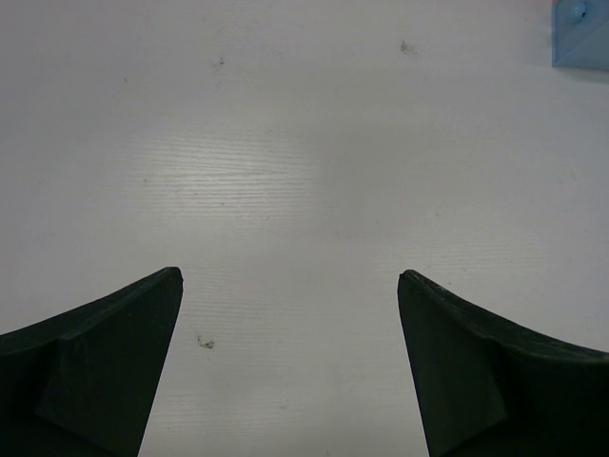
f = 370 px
> From the camera, how far is the surface at <305, 158>? Roughly is fine.
Approximately 36 centimeters.
> How far from the camera would you say the light blue tray at <582, 33> is? Roughly is fine.
Approximately 36 centimeters.
> I want to know how far the surface at <321, 40> is from the camera. Roughly is fine.
Approximately 38 centimeters.
> Let me know the depth of the surface at <376, 351>. Roughly is fine.
Approximately 34 centimeters.
> Any idea how far the light blue tray at <582, 33> is from the surface at <200, 138>? Roughly is fine.
Approximately 38 centimeters.
> From this vantage point, how far off is the surface at <108, 109>? Roughly is fine.
Approximately 36 centimeters.
> distance camera the surface at <605, 190>
Roughly is fine.
Approximately 38 centimeters.
